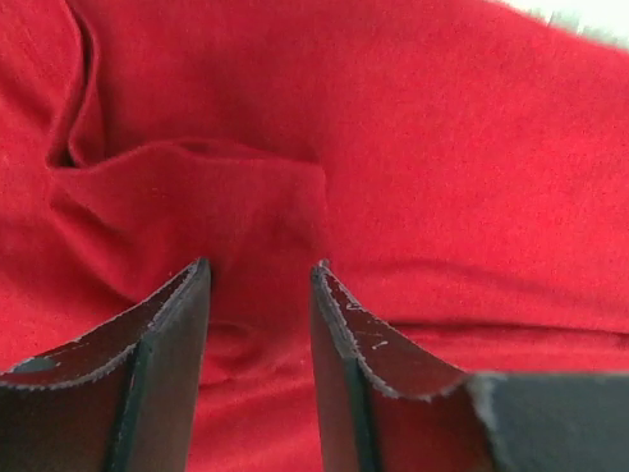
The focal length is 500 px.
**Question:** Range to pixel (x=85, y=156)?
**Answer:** 5.9 in

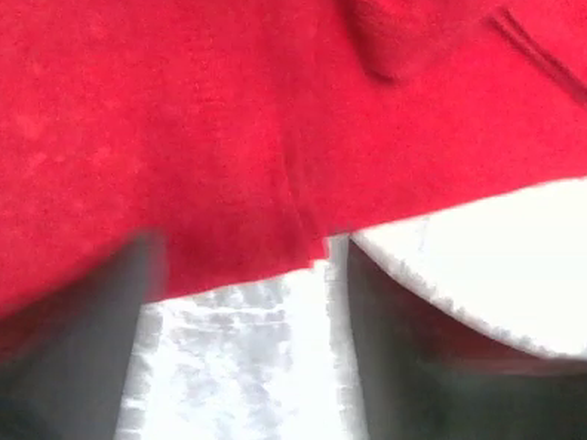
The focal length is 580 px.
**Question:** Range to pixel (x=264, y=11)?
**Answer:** 7.1 in

